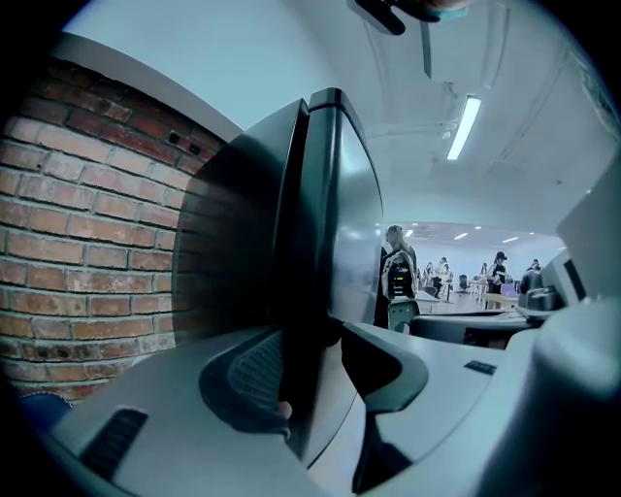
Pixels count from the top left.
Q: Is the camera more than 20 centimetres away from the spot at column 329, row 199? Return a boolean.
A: False
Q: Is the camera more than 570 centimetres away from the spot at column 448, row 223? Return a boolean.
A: False
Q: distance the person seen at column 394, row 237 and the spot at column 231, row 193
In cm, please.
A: Close to 158.5 centimetres.
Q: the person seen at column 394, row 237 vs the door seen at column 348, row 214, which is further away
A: The person is further away.
